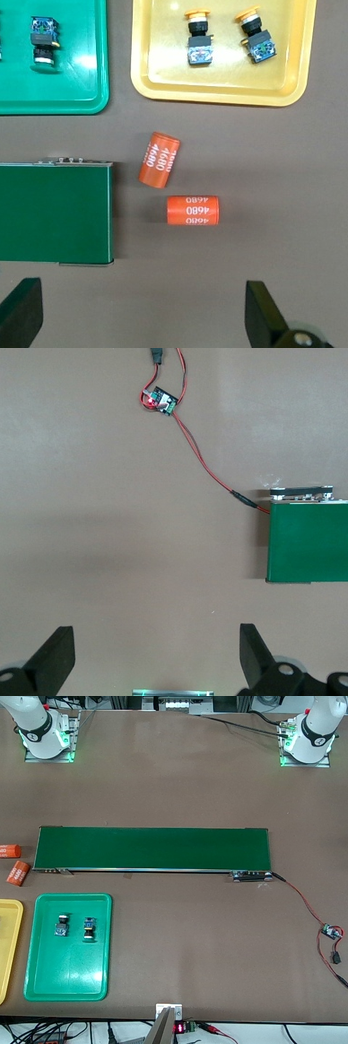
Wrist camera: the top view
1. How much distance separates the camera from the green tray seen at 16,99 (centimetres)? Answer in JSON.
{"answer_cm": 55.1}
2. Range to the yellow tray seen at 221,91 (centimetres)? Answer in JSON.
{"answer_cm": 53.7}
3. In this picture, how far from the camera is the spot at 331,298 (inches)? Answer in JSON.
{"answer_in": 24.0}
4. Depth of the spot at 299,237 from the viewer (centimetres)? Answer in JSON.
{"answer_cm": 59.0}
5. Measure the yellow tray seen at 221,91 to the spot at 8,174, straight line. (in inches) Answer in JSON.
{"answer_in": 13.5}
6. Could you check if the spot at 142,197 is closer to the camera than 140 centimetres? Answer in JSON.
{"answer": true}
